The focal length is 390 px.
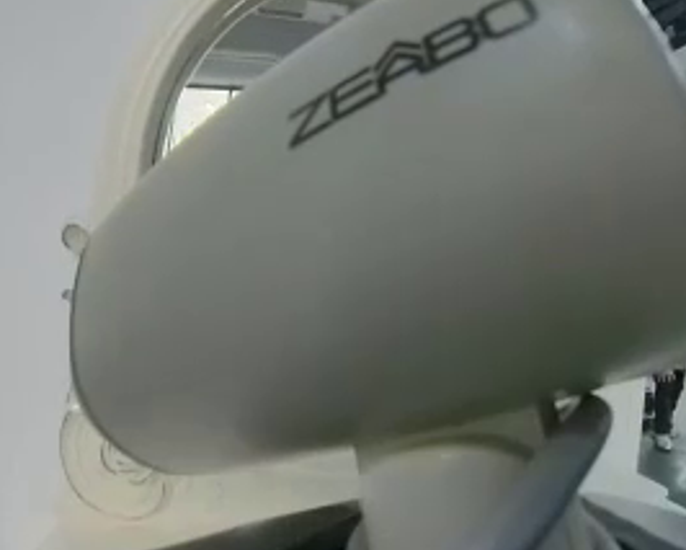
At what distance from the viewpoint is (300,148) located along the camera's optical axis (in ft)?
0.237

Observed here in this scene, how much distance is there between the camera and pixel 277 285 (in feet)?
0.244

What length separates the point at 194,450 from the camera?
0.354ft

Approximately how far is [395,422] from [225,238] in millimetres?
50

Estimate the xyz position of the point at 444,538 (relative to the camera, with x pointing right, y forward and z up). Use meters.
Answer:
(0.018, 0.067, -0.054)

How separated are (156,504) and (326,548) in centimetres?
40.2

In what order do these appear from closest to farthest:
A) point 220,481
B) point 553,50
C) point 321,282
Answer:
point 553,50, point 321,282, point 220,481

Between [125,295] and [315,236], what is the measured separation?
0.203 ft

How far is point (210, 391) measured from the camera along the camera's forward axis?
9.0cm

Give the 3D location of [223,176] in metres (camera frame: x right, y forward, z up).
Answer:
(-0.025, 0.083, 0.020)

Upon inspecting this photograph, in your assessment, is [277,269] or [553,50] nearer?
[553,50]

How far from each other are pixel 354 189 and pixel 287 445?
6.5cm

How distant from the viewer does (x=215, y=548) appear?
0.256ft

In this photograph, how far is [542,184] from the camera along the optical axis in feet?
0.164

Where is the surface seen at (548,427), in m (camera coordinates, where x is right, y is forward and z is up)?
(0.041, 0.068, -0.032)

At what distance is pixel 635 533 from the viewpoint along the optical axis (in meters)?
0.059

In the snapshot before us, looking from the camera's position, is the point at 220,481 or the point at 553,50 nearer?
the point at 553,50

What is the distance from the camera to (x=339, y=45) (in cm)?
7.2

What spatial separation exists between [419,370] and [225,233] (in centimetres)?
4.6

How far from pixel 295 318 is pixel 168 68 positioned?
418 millimetres

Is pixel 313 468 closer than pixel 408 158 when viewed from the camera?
No

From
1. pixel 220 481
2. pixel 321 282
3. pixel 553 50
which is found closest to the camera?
pixel 553 50

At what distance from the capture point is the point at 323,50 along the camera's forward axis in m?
0.074
